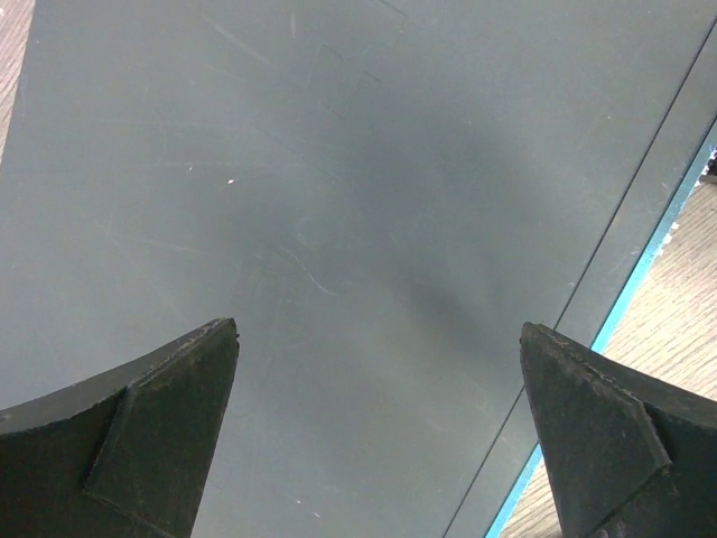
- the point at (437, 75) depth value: 18.6 cm.
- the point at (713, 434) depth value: 6.1 cm.
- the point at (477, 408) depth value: 20.0 cm.
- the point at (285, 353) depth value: 22.1 cm.
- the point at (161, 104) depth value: 21.9 cm.
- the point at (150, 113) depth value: 22.1 cm.
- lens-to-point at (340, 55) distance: 19.5 cm.
